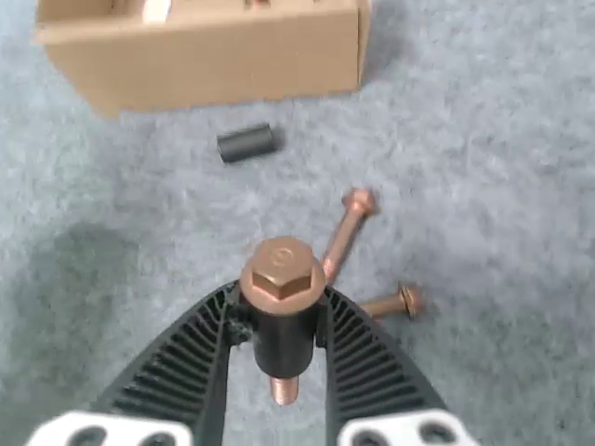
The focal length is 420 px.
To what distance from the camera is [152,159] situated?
0.903 ft

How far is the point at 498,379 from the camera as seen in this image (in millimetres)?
205

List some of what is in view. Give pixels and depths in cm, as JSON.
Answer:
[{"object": "bolt", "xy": [282, 272], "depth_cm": 10.4}, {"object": "sleeve", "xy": [282, 341], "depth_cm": 11.5}]

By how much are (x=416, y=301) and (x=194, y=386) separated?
0.15 meters

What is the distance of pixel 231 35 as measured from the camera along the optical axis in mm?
233

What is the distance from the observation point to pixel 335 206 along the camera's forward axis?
25.0 cm

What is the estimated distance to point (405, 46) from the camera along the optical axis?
0.956ft

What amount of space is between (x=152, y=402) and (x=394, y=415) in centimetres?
4.5

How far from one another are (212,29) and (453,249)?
17.7 cm

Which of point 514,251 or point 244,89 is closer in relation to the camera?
point 514,251

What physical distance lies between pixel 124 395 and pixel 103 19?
0.31 meters

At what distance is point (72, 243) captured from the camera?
0.848ft

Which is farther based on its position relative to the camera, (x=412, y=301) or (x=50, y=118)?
(x=50, y=118)

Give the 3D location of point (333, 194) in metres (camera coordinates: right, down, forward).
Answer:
(0.024, -0.014, 0.253)

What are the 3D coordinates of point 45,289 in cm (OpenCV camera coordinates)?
(-14.6, 4.2, 24.9)

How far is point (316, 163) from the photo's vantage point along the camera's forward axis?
262 millimetres

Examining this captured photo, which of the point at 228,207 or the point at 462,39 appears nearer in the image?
the point at 228,207

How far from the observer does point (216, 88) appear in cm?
27.2
